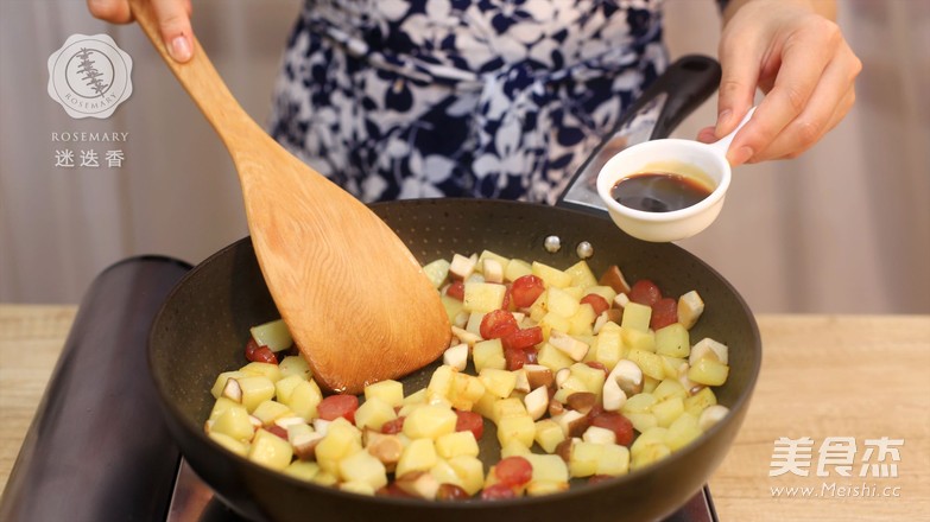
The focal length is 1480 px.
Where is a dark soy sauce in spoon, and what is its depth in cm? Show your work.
Pixel: (659, 191)
Edges: (611, 192), (710, 191)
Apparent size = √((710 − 611)² + (192 − 191)²) = 99 px
Real size ≈ 4.9 cm
Distance = focal length × real size / apparent size = 1480 × 4.9 / 99 = 73.3 cm
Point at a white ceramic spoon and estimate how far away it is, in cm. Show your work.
Pixel: (670, 163)
Edges: (608, 211), (754, 110)
Apparent size = √((754 − 608)² + (211 − 110)²) = 178 px
Real size ≈ 8.6 cm
Distance = focal length × real size / apparent size = 1480 × 8.6 / 178 = 71.5 cm
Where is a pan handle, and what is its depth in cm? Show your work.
Pixel: (646, 123)
Edges: (563, 205), (712, 58)
Apparent size = √((712 − 563)² + (205 − 58)²) = 209 px
Real size ≈ 11.3 cm
Distance = focal length × real size / apparent size = 1480 × 11.3 / 209 = 80.0 cm
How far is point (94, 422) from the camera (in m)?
0.718
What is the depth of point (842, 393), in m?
0.795
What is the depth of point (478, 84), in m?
0.899
